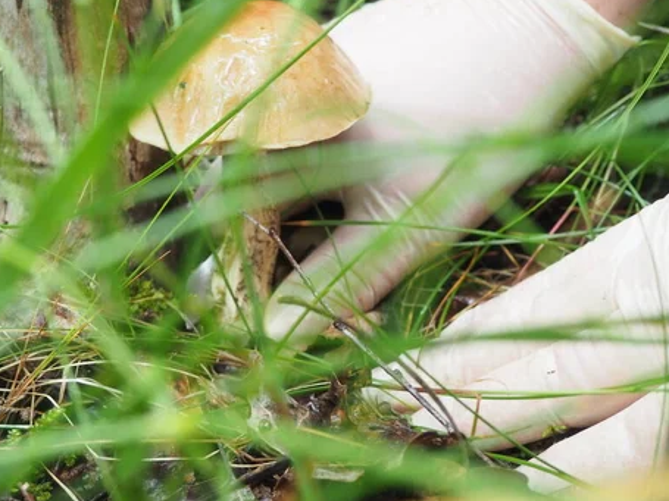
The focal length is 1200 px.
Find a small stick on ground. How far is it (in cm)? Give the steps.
Position in the image: (369, 353)
Endpoints: (243, 212), (490, 465)
Size in the image = sqrt((490 - 243)^2 + (465 - 212)^2) = 354 px
Physical size ≈ 10.7 cm
Distance from the camera = focal length * physical size / size in the image = 1200 * 10.7 / 354 = 36.3 cm
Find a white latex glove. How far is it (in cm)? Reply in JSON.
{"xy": [446, 91], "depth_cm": 47.1}
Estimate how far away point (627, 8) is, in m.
0.481
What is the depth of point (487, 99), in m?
0.475
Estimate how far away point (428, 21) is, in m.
0.485
